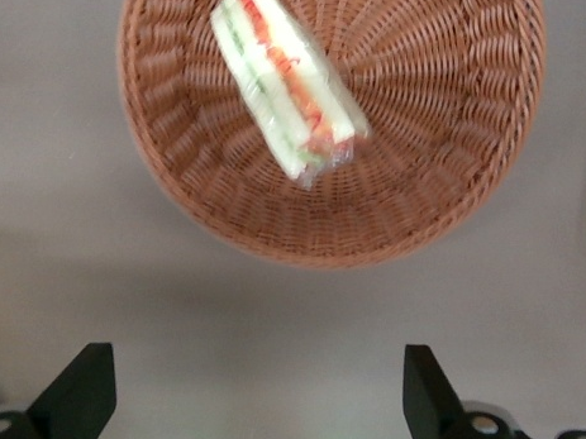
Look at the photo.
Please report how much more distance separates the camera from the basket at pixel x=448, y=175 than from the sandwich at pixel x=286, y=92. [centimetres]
9.6

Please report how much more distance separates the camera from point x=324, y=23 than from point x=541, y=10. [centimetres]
5.2

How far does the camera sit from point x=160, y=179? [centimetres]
37.3

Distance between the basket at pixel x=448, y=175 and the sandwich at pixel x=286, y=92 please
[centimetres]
16.4

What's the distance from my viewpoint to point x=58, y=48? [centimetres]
39.1

